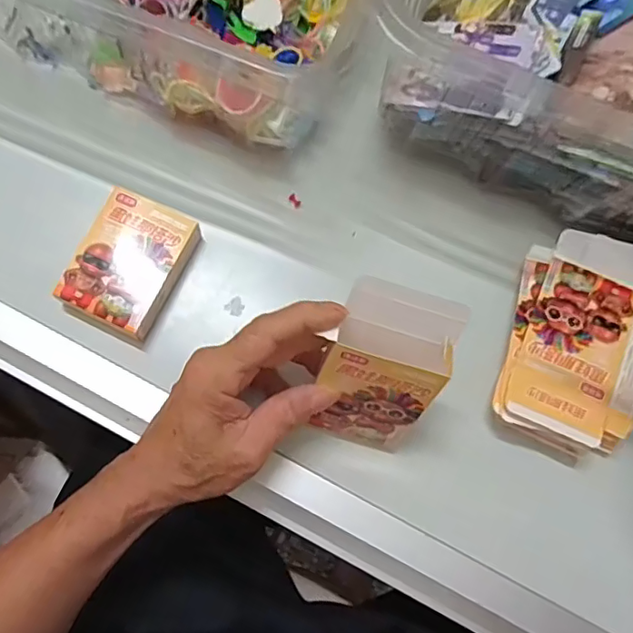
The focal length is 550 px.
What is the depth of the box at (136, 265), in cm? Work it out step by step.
Edges: (158, 203), (91, 323)
Real span: about 9.7 cm
Span in pixels = sqrt((158 - 91)^2 + (323 - 203)^2) = 137 px
Distance from the camera = focal length * real span / span in pixels = 550 * 9.7 / 137 = 38.9 cm
